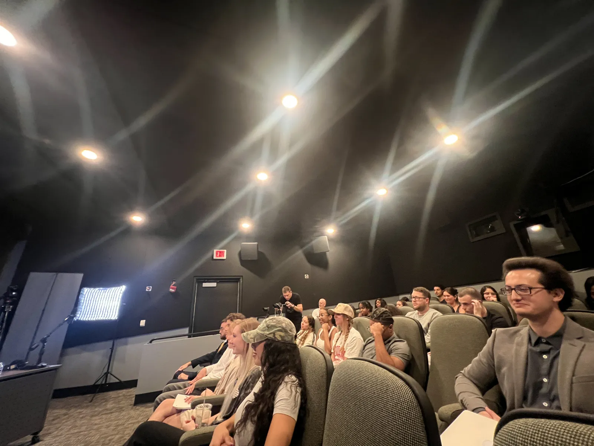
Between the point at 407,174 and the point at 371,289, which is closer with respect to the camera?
the point at 407,174

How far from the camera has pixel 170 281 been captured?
220 inches

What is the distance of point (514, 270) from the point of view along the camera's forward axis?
49.6 inches

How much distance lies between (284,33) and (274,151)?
1.41 m

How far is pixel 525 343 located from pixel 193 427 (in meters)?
2.09

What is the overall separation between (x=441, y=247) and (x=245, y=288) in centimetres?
520

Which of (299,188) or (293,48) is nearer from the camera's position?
(293,48)

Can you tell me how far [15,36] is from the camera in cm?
175

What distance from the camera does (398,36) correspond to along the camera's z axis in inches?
75.1

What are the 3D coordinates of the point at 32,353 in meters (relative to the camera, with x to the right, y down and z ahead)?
(-4.43, 2.18, 3.91)

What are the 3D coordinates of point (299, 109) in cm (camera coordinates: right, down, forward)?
(2, -122, 252)

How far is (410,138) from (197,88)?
261cm

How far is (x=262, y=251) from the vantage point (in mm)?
6586

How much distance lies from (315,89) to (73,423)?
5302 mm

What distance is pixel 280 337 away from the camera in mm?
1424

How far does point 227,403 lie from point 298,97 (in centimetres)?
273

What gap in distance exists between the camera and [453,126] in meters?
2.96

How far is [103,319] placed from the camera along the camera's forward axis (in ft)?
15.6

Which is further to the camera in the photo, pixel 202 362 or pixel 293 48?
pixel 202 362

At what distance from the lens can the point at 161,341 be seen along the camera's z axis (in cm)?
495

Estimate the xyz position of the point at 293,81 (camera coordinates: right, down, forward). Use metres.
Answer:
(-0.04, -1.34, 2.21)

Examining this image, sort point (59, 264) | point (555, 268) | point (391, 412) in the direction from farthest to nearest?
point (59, 264) > point (555, 268) > point (391, 412)

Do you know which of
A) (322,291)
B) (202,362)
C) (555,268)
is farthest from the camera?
(322,291)
